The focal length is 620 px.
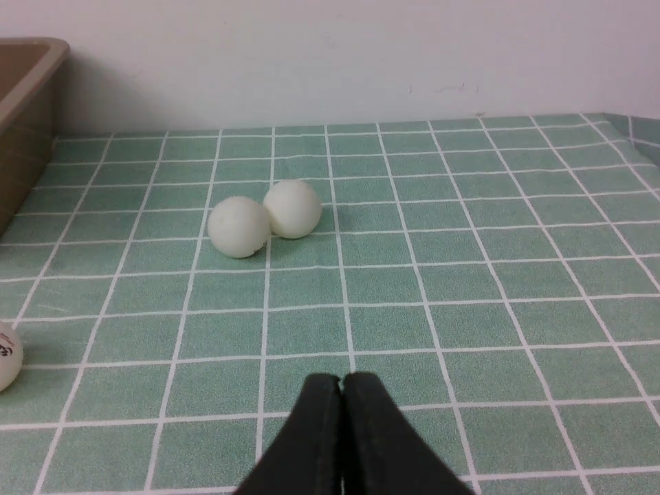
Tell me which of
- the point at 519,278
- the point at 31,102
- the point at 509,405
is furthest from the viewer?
the point at 31,102

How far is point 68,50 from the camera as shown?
1.631 feet

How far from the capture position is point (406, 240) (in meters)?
0.430

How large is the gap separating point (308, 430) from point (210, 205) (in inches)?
15.45

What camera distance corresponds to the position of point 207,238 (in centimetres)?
43.3

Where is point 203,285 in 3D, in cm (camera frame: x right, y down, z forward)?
(-7.9, 2.4, 39.0)

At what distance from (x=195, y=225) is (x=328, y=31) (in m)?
0.213

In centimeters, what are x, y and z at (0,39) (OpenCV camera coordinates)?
(-26.6, -16.8, 50.6)

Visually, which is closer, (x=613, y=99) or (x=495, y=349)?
(x=495, y=349)

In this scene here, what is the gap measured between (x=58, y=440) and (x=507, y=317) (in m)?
0.247

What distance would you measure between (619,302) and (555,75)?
28.1 centimetres

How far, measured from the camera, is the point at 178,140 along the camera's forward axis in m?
0.561

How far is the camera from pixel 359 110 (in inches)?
22.94

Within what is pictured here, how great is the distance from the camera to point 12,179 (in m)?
0.440

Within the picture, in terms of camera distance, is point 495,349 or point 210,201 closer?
point 495,349

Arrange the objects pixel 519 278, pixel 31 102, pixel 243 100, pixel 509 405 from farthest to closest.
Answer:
1. pixel 243 100
2. pixel 31 102
3. pixel 519 278
4. pixel 509 405

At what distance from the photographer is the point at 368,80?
1.858 feet

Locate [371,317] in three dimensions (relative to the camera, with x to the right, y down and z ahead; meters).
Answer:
(0.024, 0.041, 0.364)

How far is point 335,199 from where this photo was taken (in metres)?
0.477

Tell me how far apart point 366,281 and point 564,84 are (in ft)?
1.059

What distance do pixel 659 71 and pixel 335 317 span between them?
0.424m

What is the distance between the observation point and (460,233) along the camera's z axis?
436 millimetres

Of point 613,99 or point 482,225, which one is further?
point 613,99
